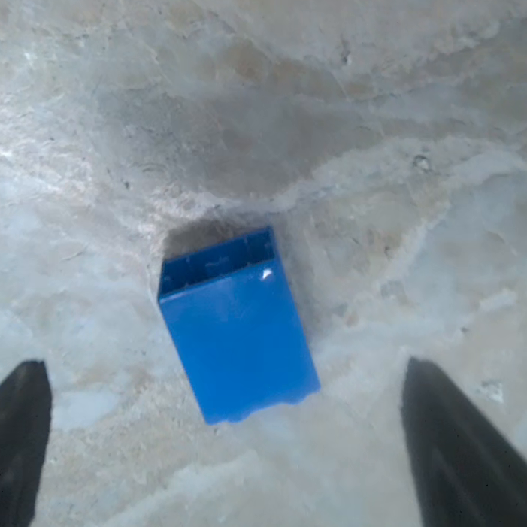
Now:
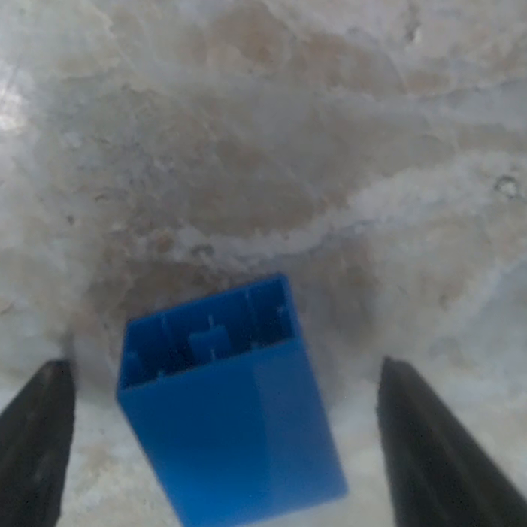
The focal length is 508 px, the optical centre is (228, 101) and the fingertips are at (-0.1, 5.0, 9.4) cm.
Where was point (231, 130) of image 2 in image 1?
[231, 123]
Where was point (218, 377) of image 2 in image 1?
[225, 289]
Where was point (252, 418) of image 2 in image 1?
[249, 321]
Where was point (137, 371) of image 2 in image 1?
[169, 285]
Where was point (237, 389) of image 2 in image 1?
[239, 299]
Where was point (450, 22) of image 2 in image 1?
[369, 51]
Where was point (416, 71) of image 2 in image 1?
[350, 82]
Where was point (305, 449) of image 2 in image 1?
[289, 352]
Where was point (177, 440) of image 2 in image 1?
[198, 337]
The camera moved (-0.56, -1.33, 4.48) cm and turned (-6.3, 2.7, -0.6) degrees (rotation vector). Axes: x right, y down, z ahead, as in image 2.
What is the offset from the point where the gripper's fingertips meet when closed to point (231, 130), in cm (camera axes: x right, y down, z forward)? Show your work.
Match in image 1: (231, 123)
Lens distortion: small
Without the rotation = (231, 123) rotated by (6.3, -2.7, 0.6) degrees = (207, 67)
Disparity in y = 67 - 130 = -63 px
Pixels from centre = 67 - 101 = -34 px
Depth = (focal length * move down - pixels from centre * move ahead) / disparity = (508 * (-1.33) - (-34) * 4.48) / (-63) = (-675.64 - (-152.32)) / (-63) = -523.32 / (-63) = 8.3 cm
Right of the camera = (x - centre x) * depth / focal length = (231 - 228) * 8.3 / 508 = 0.0 cm
Down from the camera = (y - centre y) * depth / focal length = (130 - 101) * 8.3 / 508 = 0.5 cm
Offset = (right, down, depth) - fingertips = (0.0, 0.5, 8.3) - (-0.1, 5.0, 9.4) = (0.1, -4.5, -1.1) cm
Between the fingers? no
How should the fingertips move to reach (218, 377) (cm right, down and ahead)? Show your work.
Match in image 1: (225, 289)
Lens distortion: small
Without the rotation = (225, 289) rotated by (6.3, -2.7, 0.6) degrees = (200, 228)
Disparity in y = 228 - 377 = -149 px
Pixels from centre = 228 - 101 = 127 px
Depth = (focal length * move down - pixels from centre * move ahead) / disparity = (508 * (-1.33) - 127 * 4.48) / (-149) = (-675.64 - 568.96) / (-149) = -1244.6 / (-149) = 8.4 cm
Right of the camera ≈ -0.1 cm
Down from the camera ≈ 4.2 cm
Offset = (right, down, depth) - fingertips = (-0.1, 4.2, 8.4) - (-0.1, 5.0, 9.4) = (0.0, -0.8, -1.0) cm
Between the fingers? maybe
